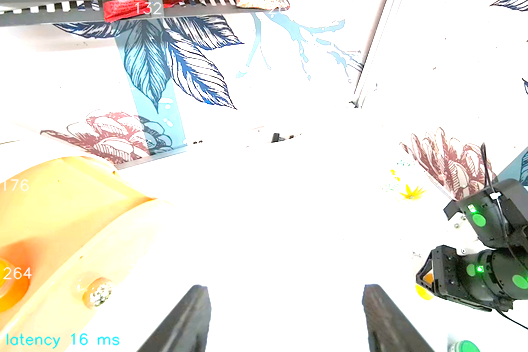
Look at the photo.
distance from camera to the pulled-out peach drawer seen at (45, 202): 29 cm.
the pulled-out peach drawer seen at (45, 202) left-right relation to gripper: Left.
